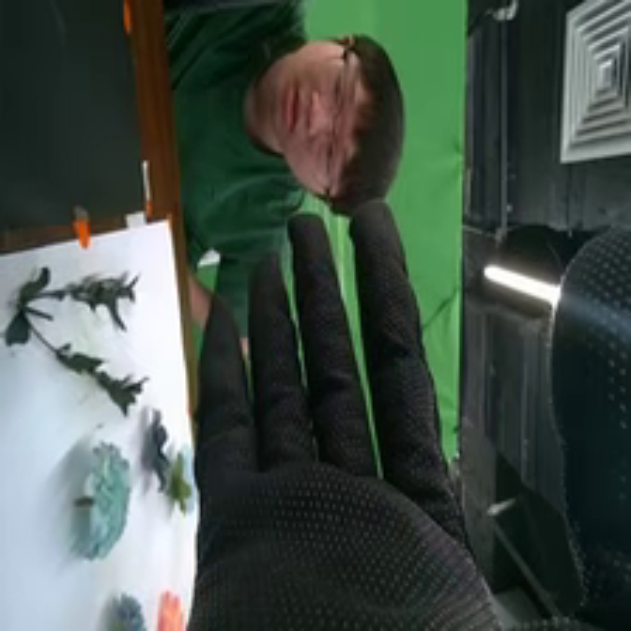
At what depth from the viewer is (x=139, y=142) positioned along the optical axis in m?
0.354

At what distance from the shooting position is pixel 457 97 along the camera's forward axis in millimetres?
1484

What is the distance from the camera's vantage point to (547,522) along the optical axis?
2.589 metres

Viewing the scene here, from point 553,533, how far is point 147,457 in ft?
10.408

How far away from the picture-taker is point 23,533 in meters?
0.178

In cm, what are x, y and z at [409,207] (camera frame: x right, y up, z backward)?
(43.9, 28.7, -152.8)

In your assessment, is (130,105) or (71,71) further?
(130,105)

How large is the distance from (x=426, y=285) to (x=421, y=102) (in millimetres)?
492

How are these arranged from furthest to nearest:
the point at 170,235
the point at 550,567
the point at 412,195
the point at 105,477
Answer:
the point at 550,567 > the point at 412,195 > the point at 170,235 > the point at 105,477

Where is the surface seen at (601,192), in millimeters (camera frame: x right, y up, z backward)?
(1860, 445, -2074)

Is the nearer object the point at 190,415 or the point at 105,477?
the point at 105,477

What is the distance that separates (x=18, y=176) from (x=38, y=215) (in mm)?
17

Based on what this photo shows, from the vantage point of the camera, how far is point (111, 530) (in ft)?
0.695

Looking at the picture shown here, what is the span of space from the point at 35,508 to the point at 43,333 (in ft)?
0.194

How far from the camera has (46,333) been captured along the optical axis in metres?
0.201

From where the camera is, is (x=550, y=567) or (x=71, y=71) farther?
(x=550, y=567)

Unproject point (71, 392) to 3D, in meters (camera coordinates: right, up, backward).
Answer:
(-0.172, -0.031, -0.220)

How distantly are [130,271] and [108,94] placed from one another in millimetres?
95

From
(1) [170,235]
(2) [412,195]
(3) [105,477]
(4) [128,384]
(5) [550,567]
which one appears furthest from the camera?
(5) [550,567]

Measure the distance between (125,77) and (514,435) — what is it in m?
3.184

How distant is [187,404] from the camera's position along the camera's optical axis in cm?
44.6

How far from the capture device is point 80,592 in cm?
21.7

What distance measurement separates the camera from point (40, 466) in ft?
0.627
